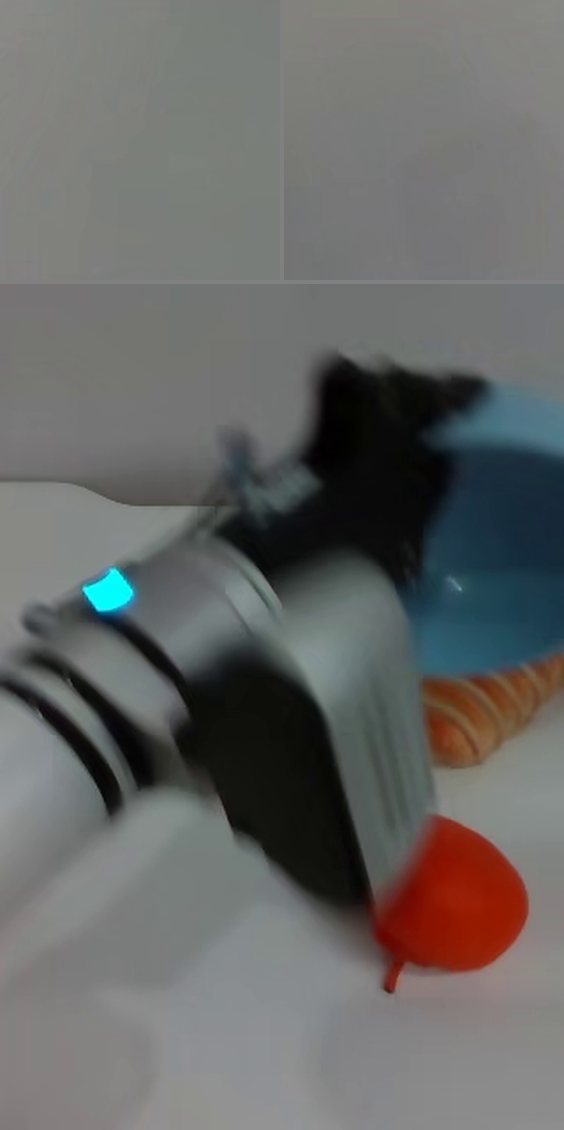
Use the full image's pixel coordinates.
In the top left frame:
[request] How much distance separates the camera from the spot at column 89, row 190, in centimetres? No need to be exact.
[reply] 54 centimetres
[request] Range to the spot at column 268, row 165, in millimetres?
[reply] 585 millimetres
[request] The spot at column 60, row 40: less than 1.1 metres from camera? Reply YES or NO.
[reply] YES
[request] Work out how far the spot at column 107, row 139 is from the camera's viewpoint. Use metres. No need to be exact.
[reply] 0.57 metres
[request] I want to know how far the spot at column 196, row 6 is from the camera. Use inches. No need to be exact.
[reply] 27 inches
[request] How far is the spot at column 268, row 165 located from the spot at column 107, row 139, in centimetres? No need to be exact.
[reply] 13 centimetres
